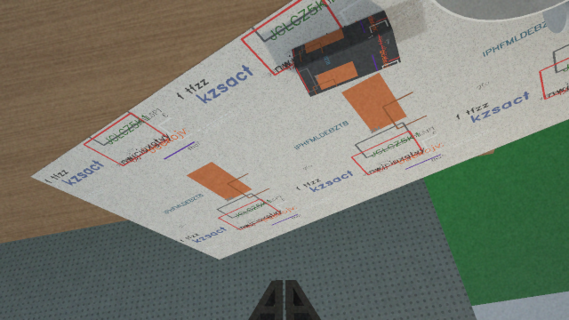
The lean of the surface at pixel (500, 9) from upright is 6 deg.
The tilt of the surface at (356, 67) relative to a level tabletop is 0 deg.
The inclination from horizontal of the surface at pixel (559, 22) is 90 deg.
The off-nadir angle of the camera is 52 deg.
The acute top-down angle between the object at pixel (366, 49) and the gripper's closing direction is 24 deg.
